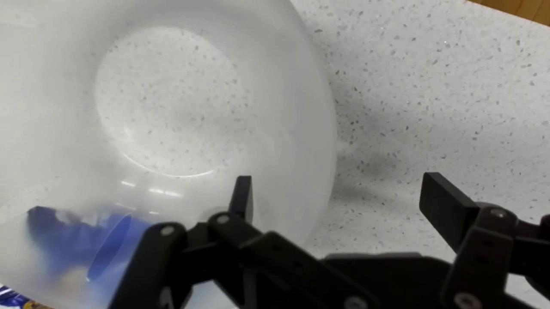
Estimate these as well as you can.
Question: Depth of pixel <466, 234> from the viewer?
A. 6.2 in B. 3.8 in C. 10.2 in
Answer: B. 3.8 in

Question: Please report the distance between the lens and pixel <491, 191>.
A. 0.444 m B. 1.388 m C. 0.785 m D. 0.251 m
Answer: D. 0.251 m

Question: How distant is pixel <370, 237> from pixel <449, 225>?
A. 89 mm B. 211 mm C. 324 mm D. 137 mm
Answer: D. 137 mm

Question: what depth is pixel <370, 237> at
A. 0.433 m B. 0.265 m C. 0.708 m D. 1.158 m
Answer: B. 0.265 m

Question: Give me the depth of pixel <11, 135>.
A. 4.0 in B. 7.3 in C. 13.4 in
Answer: B. 7.3 in

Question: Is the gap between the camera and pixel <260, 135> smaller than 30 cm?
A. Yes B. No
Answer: A. Yes

